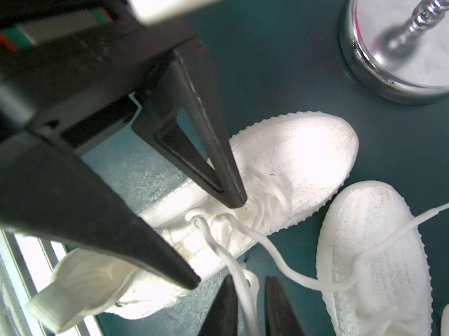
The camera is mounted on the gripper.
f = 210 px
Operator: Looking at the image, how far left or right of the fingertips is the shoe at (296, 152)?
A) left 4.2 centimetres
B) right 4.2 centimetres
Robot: B) right 4.2 centimetres
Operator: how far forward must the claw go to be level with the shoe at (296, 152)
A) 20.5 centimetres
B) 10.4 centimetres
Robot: B) 10.4 centimetres
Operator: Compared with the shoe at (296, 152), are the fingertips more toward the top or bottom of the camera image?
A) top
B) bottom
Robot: B) bottom
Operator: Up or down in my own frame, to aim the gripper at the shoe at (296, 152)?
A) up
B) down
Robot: A) up
